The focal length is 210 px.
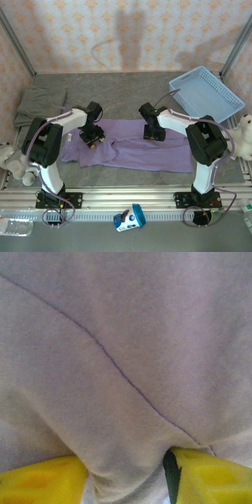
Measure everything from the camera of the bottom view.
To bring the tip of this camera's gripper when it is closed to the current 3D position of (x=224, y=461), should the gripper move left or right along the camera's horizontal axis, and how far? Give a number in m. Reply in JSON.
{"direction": "right", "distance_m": 0.036}

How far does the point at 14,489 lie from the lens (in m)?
0.060

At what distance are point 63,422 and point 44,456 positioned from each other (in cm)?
2.1

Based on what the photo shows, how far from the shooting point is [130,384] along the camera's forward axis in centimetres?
6.9

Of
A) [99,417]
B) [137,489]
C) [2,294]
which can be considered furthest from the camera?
[137,489]

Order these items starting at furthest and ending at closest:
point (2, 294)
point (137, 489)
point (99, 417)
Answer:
point (137, 489), point (99, 417), point (2, 294)

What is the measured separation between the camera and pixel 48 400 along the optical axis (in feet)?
0.213

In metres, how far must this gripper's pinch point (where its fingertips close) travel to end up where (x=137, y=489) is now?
0.017

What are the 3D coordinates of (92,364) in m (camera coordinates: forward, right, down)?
(0.063, -0.010, -0.004)

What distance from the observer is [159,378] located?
0.220 feet

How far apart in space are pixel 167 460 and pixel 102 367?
4.8 cm

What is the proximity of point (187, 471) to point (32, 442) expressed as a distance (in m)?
0.056

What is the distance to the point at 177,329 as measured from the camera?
0.191 feet

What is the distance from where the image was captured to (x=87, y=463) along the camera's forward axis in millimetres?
75

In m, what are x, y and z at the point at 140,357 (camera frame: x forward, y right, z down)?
(0.063, 0.005, -0.006)

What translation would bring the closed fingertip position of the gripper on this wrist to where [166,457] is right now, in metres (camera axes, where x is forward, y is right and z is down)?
(-0.008, 0.017, -0.002)

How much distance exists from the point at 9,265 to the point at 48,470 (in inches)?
2.47

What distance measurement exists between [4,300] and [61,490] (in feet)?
0.182

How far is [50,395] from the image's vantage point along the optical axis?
2.53 inches

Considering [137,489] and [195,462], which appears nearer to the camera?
[195,462]

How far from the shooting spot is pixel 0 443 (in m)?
0.076

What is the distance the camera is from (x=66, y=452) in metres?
0.078

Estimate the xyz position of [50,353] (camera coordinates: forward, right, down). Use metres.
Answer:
(0.060, -0.022, -0.007)

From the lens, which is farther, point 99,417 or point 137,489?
point 137,489

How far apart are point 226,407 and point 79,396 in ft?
0.170
